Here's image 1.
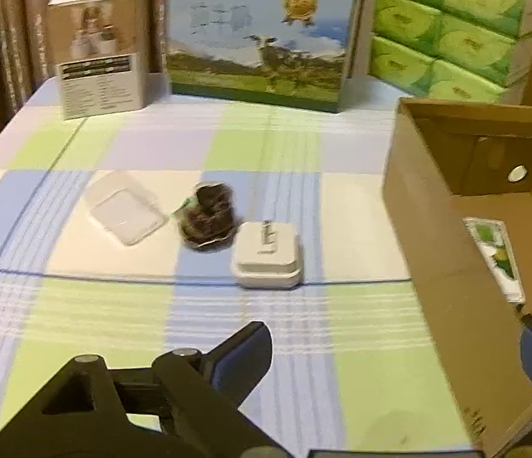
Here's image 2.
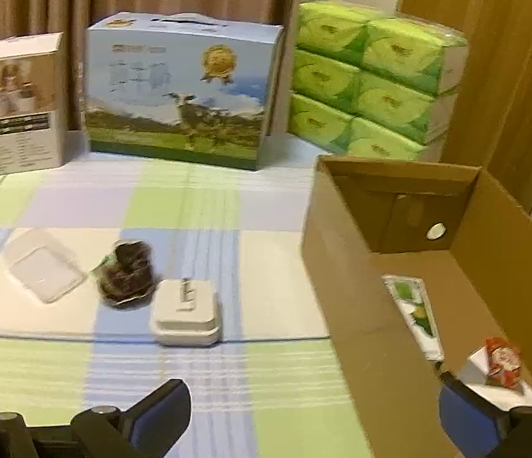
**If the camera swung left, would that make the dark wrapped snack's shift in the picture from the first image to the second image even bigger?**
No

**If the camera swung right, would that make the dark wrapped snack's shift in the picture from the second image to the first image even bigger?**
No

